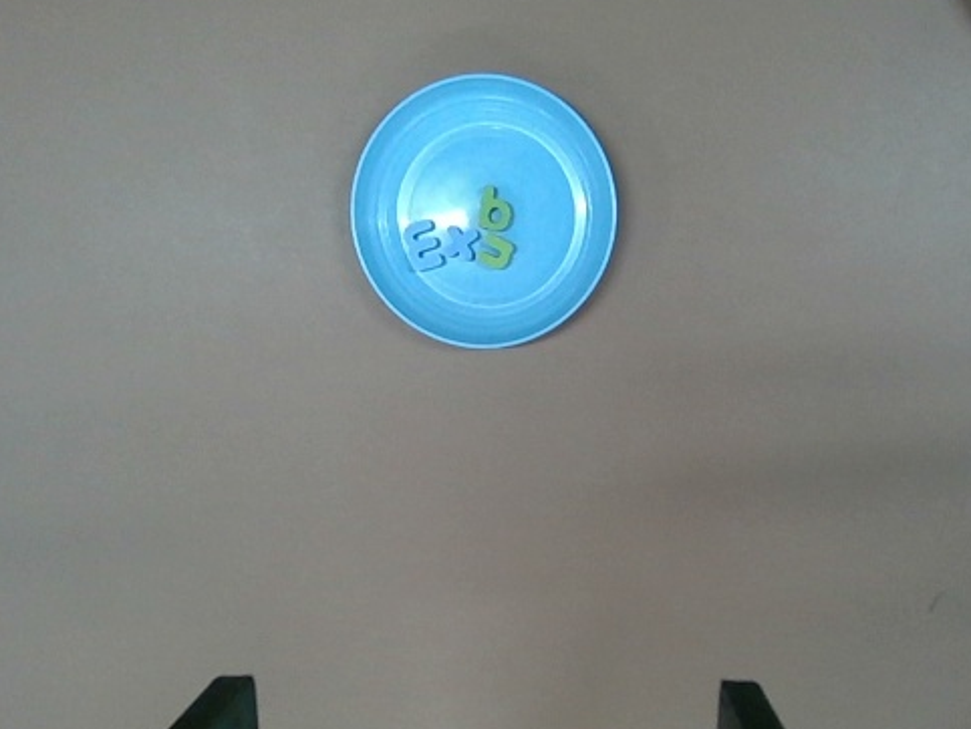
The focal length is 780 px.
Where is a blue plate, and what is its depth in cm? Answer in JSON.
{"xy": [482, 194], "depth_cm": 59.7}
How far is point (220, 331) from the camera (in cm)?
62.9
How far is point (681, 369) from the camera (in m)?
0.625
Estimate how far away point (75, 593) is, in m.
0.676
